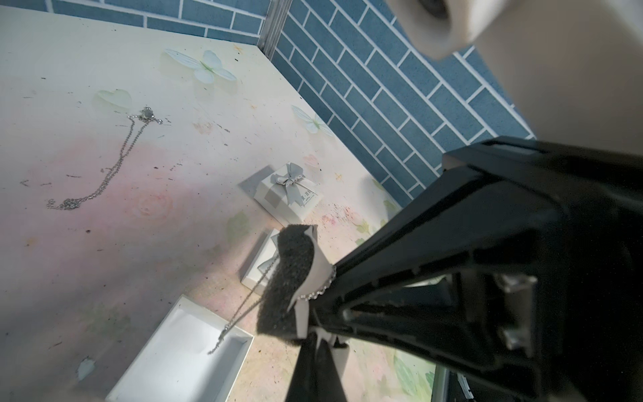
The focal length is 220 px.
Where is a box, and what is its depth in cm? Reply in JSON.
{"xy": [289, 200], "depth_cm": 29.7}
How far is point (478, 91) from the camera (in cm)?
43.8
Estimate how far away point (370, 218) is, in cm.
44.6
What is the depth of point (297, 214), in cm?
29.6
